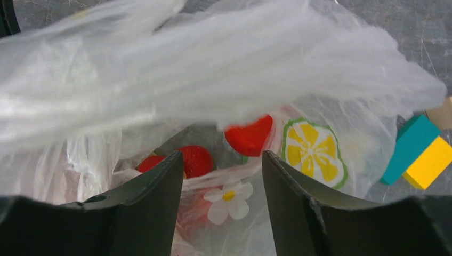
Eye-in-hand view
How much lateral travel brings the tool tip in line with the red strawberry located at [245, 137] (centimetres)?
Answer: right 2.0
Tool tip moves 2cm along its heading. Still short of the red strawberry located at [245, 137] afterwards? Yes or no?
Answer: yes
